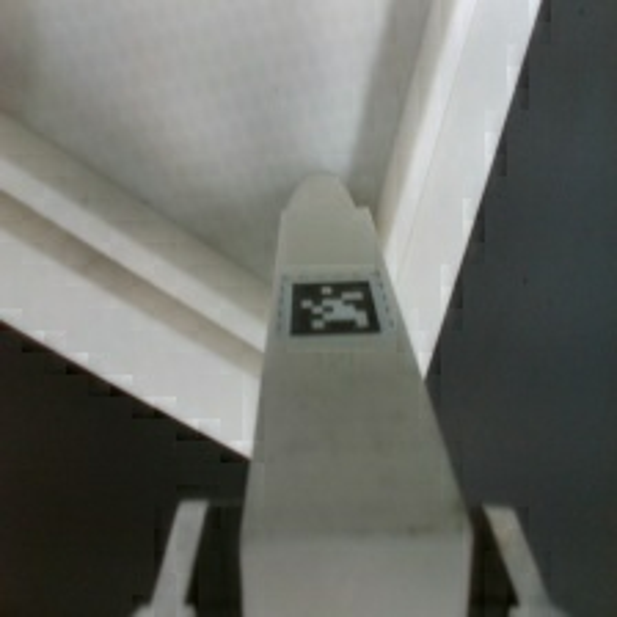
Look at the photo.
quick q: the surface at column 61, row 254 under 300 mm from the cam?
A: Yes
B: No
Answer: A
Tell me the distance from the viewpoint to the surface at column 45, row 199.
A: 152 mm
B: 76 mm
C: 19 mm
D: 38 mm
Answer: A
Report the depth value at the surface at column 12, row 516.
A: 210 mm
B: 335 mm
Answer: A
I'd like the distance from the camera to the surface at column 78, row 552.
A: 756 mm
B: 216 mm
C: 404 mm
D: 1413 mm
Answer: B
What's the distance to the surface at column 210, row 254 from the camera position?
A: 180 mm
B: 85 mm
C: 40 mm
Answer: A
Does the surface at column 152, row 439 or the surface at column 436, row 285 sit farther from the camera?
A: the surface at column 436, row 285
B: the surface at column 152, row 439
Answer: B
